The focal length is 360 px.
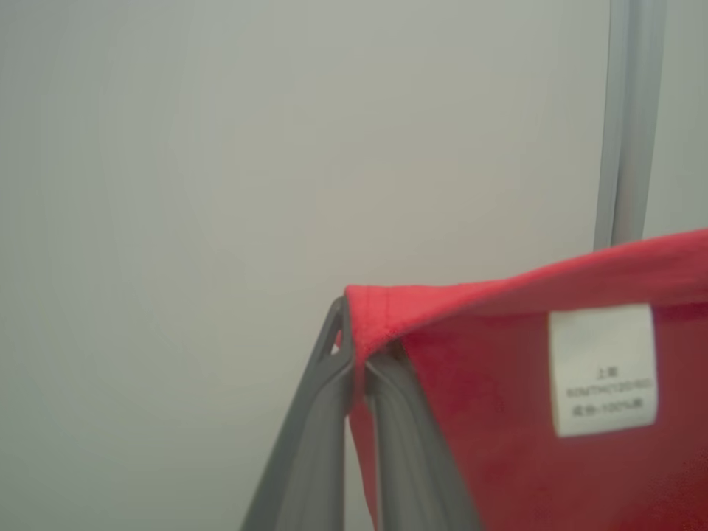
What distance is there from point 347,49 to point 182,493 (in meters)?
0.545

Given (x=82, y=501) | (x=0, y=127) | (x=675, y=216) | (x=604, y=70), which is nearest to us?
(x=0, y=127)

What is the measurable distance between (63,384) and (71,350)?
0.140 feet

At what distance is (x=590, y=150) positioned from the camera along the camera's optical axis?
0.422 metres

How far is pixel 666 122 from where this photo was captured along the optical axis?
0.416 meters

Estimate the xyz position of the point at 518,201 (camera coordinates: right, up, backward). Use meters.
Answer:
(0.197, 0.077, -0.432)

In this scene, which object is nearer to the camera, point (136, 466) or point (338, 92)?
point (338, 92)

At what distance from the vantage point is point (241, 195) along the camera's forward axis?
38.4 centimetres

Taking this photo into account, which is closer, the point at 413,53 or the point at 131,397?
the point at 413,53

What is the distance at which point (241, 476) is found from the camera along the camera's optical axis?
0.452 meters

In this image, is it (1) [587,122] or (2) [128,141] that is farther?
(1) [587,122]

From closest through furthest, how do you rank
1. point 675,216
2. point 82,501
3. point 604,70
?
1. point 604,70
2. point 82,501
3. point 675,216

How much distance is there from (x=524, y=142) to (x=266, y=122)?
0.284m

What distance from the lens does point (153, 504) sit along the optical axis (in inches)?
17.30

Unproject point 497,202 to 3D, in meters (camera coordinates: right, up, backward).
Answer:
(0.170, 0.075, -0.430)

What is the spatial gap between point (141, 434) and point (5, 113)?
358 mm

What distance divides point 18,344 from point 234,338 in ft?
0.728

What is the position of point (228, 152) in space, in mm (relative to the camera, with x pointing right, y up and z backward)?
(-126, 114, -372)

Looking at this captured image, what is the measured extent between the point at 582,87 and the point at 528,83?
6.5 centimetres

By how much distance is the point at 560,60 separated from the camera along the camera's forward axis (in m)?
0.376

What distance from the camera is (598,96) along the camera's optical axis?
1.308 ft

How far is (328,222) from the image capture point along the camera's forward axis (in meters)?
0.405

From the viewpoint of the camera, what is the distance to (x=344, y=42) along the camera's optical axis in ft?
1.149
